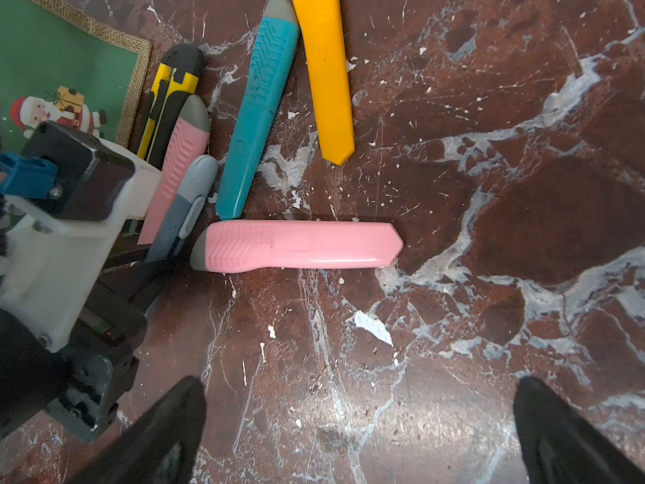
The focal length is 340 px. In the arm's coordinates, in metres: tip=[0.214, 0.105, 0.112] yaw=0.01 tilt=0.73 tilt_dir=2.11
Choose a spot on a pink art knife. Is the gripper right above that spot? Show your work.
Pink art knife: at (239, 245)
Where the gripper would land: (435, 323)
Gap right in the image ≈ -0.130 m
Gap up in the image ≈ 0.039 m
Image right, in the arm's axes = (cos(yaw), sin(yaw)) = (cos(0.01), sin(0.01)) = (1.000, 0.010)
Image up, in the arm's axes = (-sin(yaw), cos(yaw)) = (-0.010, 1.000)
Move = gap right · image right + gap up · image up = -0.130 · (1.000, 0.010) + 0.039 · (-0.010, 1.000) = (-0.130, 0.038) m
Target = tip + move = (0.214, 0.105) + (-0.130, 0.038) = (0.084, 0.143) m
Length of the move = √((-0.130)² + 0.038²) = 0.135 m
Lined up (within 0.02 m)? 0.135 ≥ 0.02, so no
